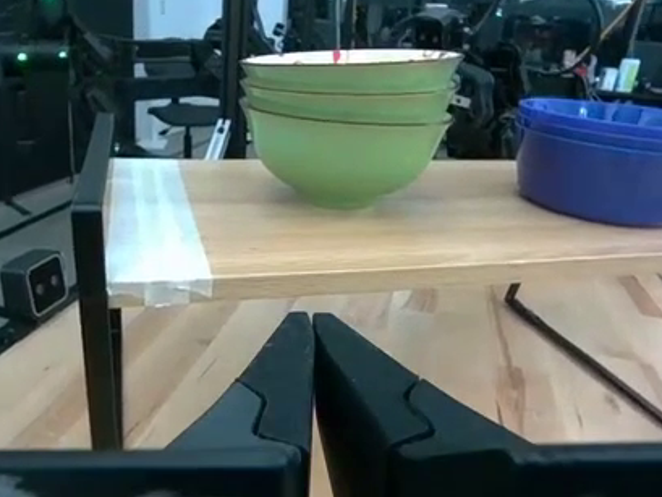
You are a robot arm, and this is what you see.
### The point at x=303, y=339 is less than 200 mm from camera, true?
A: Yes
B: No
A

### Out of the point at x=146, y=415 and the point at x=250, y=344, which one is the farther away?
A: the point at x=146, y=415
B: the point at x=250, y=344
B

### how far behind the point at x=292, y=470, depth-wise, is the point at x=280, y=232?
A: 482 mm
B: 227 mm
B

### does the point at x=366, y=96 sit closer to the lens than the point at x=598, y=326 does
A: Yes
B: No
A

